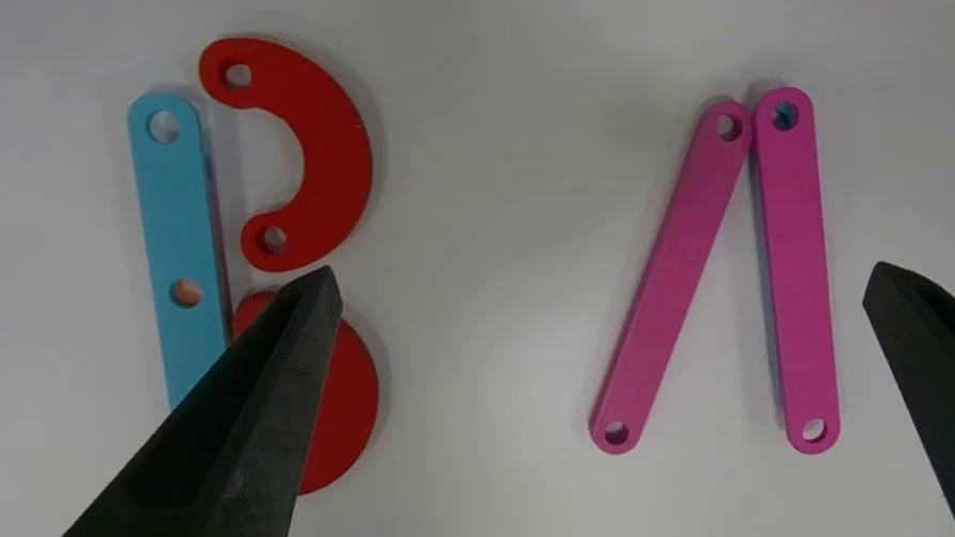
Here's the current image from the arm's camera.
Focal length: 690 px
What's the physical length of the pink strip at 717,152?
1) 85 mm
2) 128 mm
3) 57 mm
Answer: 2)
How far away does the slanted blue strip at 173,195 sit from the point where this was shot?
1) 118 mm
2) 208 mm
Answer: 2)
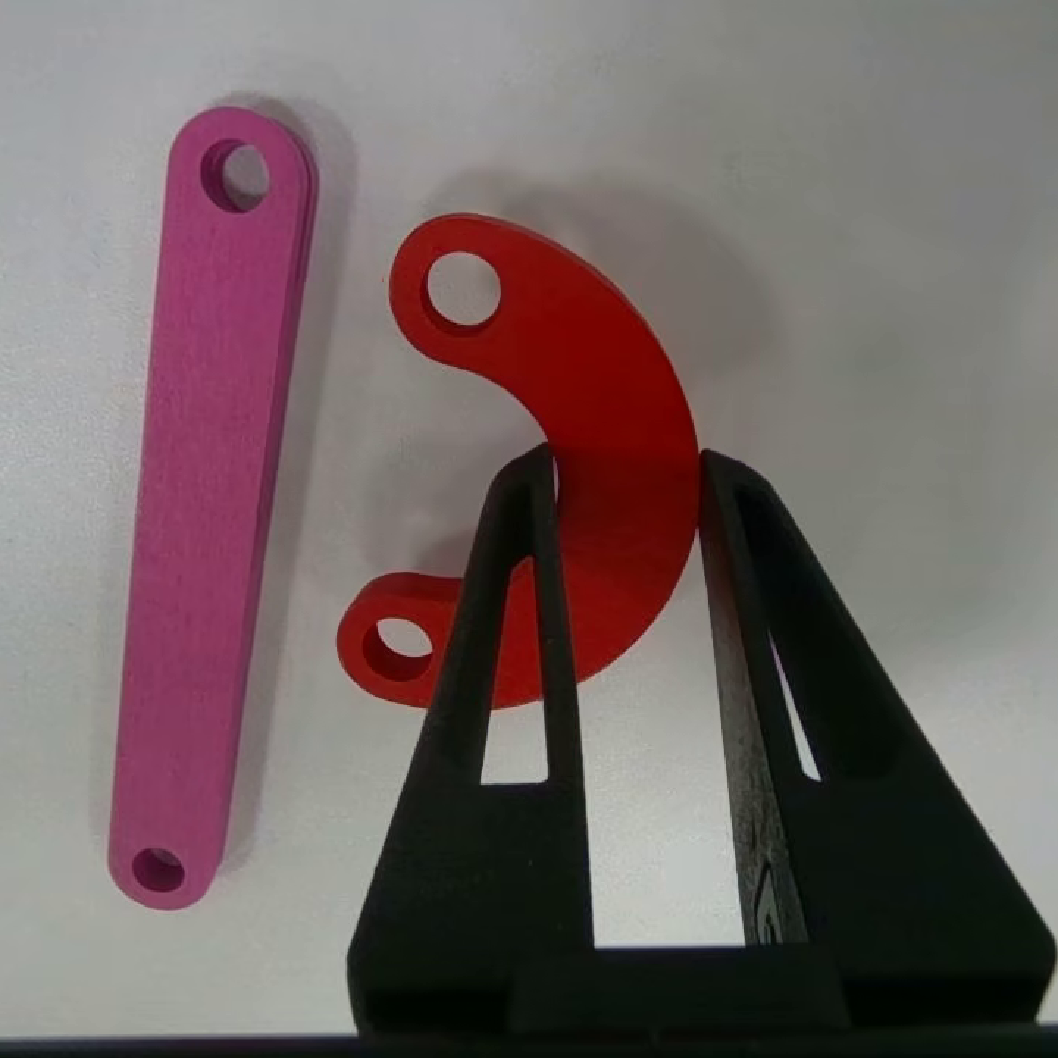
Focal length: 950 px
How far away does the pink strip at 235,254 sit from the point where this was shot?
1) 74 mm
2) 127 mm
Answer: 2)
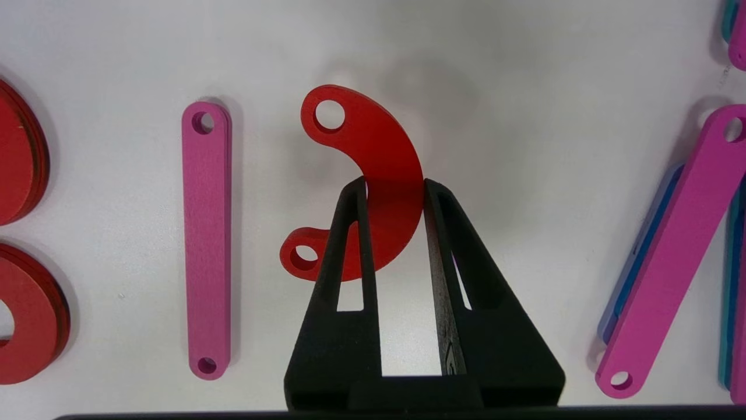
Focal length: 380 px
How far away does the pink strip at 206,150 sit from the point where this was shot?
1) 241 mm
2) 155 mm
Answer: 2)
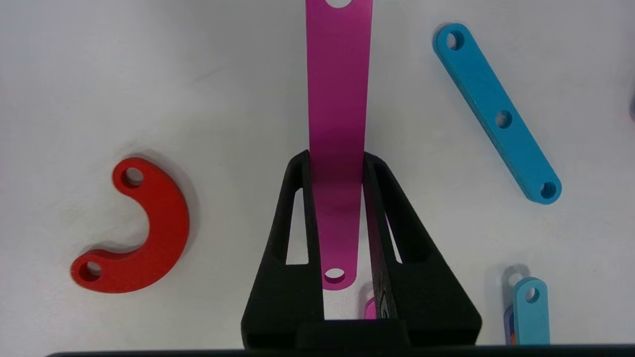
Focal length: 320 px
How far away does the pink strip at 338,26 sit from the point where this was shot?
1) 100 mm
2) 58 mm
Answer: 1)
